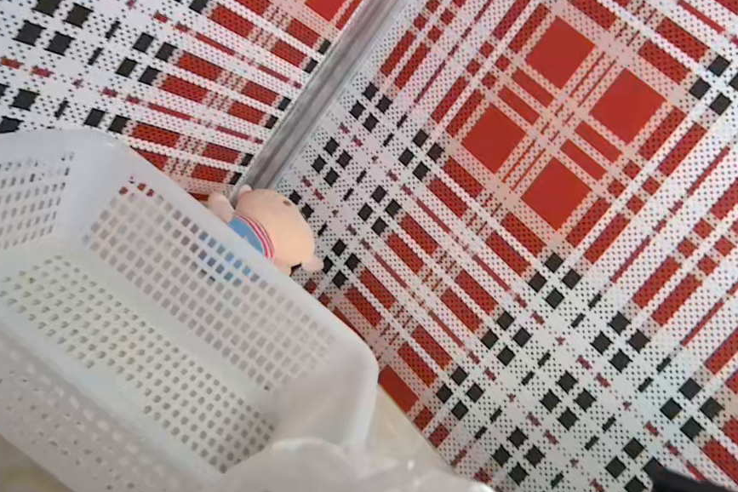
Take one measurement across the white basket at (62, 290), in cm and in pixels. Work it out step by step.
True size ≈ 24.7 cm
Edge pixels: (3, 436), (188, 196)
Size in pixels = sqrt((188 - 3)^2 + (436 - 196)^2) = 303 px
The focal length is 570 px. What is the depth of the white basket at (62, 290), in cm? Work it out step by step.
Depth = focal length * true size / size in pixels = 570 * 24.7 / 303 = 46.5 cm
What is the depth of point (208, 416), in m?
0.513
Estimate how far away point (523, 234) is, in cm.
79.4
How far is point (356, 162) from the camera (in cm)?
88.6
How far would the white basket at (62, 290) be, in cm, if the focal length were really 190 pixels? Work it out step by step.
Depth = focal length * true size / size in pixels = 190 * 24.7 / 303 = 15.5 cm
